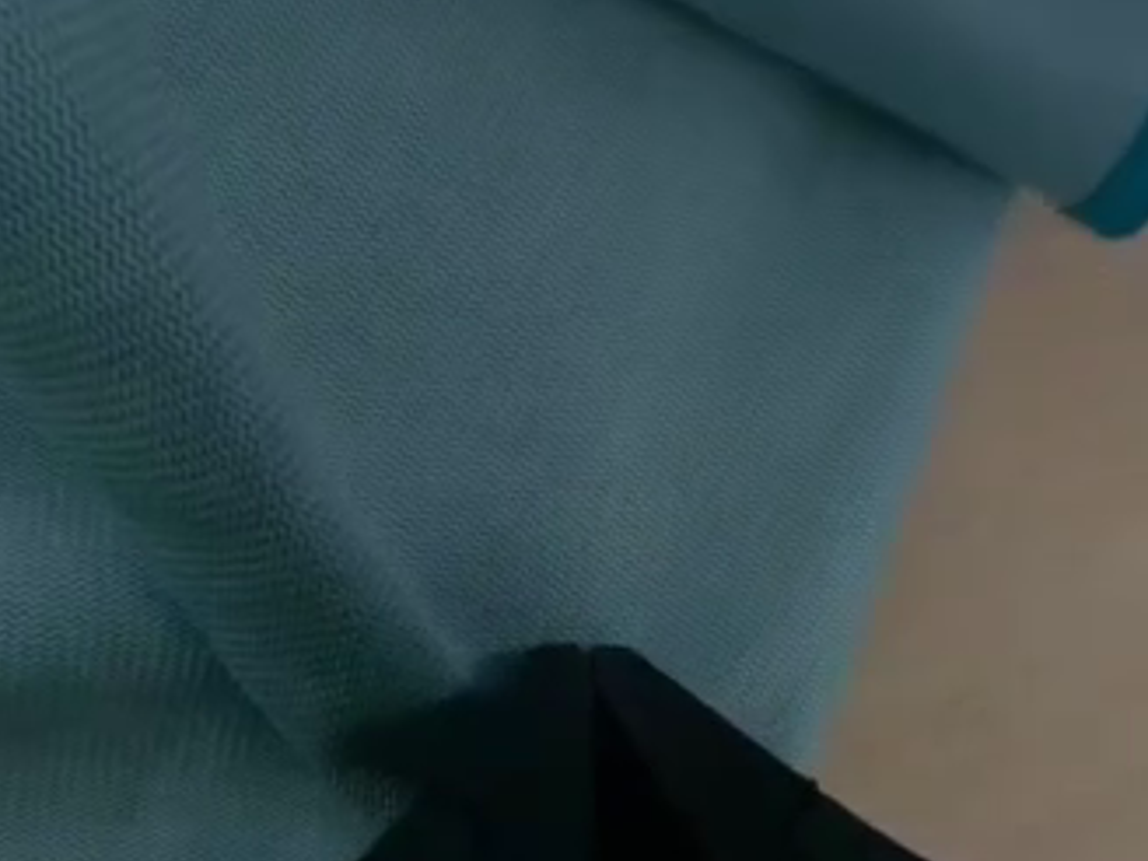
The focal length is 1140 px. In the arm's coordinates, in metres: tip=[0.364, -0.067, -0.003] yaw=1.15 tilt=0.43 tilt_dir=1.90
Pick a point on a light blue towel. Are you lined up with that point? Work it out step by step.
Light blue towel: pixel (138, 306)
Spot straight below the gripper: (583, 701)
Offset right in the image ≈ -0.042 m
Offset up in the image ≈ 0.037 m
Image right, in the arm's axes = (cos(yaw), sin(yaw)) = (cos(1.15), sin(1.15)) = (0.408, 0.913)
Image up, in the arm's axes = (-sin(yaw), cos(yaw)) = (-0.913, 0.408)
Move = offset right · image right + offset up · image up = -0.042 · (0.408, 0.913) + 0.037 · (-0.913, 0.408) = (-0.051, -0.023) m
New position = tip + move = (0.364, -0.067) + (-0.051, -0.023) = (0.313, -0.090) m
Length of the move = √((-0.051)² + (-0.023)²) = 0.056 m
Lined up (within 0.02 m)? 0.056 ≥ 0.02, so no
